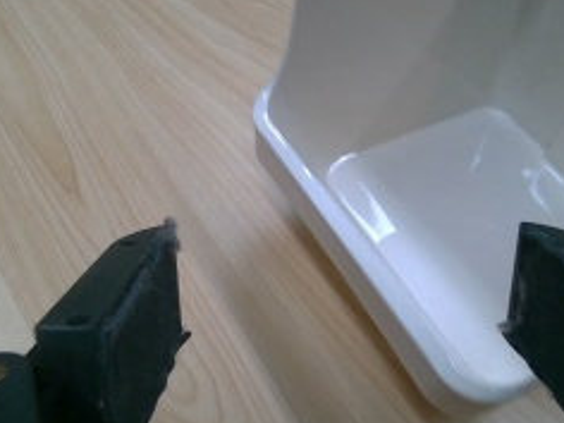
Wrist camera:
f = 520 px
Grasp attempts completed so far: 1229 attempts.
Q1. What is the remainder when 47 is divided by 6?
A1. The remainder is 5.

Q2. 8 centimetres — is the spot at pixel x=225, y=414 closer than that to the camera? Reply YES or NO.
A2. NO

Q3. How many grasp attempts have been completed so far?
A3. A total of 1229 grasp attempts have been completed so far.

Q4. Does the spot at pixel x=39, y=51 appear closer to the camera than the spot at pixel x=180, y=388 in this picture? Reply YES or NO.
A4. NO

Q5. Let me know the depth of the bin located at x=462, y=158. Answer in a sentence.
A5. The depth of the bin located at x=462, y=158 is 26.4 centimetres.

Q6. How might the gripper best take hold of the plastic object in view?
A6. By pinching its rim gently.

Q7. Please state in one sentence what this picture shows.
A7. The picture shows a glossy white plastic container on a wood-grain surface, with the dark fingers of a gripper visible at the left and right.

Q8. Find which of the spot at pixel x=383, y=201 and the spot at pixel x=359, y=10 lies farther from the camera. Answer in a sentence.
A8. Of the pair the spot at pixel x=383, y=201 and the spot at pixel x=359, y=10, the one farther out is the spot at pixel x=383, y=201.

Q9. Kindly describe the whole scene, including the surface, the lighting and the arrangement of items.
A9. A smooth, pale container with rounded corners and an open side occupies the right of the view, and its interior appears empty. It rests on a light brown surface with a visible wood grain, and bright reflections appear on its glossy interior. Two dark gripper fingers, with somewhat ragged edges, extend into view from either side.

